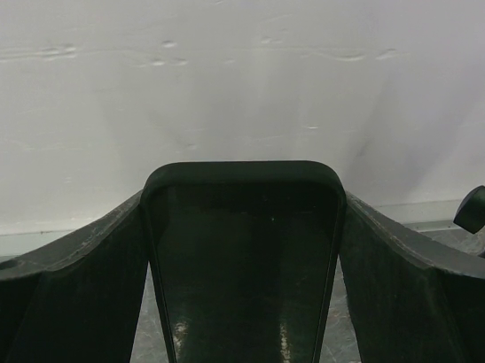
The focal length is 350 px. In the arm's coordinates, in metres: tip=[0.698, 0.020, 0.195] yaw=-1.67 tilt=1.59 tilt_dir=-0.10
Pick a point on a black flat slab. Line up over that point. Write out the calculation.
Black flat slab: pixel (244, 274)
Where the gripper would land: (245, 199)
Gap right in the picture ≈ 0.000 m
Gap up in the picture ≈ -0.027 m
Picture right, in the arm's axes = (cos(yaw), sin(yaw)) = (cos(-1.67), sin(-1.67)) = (-0.099, -0.995)
Picture up, in the arm's axes = (-sin(yaw), cos(yaw)) = (0.995, -0.099)
Move = gap right × picture right + gap up × picture up = 0.000 × (-0.099, -0.995) + (-0.027) × (0.995, -0.099) = (-0.027, 0.003) m
New position = tip + move = (0.698, 0.020) + (-0.027, 0.003) = (0.671, 0.023) m
Distance to move = √((-0.027)² + 0.003²) = 0.027 m
Already lined up (within 0.02 m)? 0.027 ≥ 0.02, so no
